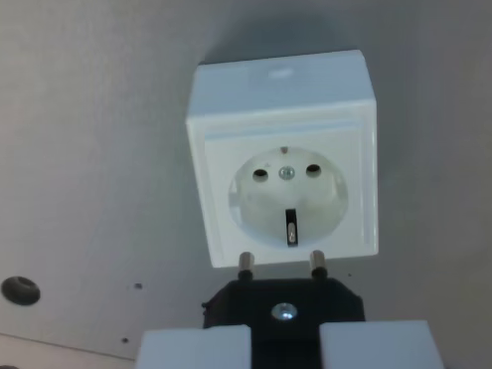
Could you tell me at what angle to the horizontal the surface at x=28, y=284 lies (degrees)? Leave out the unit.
0

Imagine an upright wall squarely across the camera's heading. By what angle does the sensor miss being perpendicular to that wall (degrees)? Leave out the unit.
31

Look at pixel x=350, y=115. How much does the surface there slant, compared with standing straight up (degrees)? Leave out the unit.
69

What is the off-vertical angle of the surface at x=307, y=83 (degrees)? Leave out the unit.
2

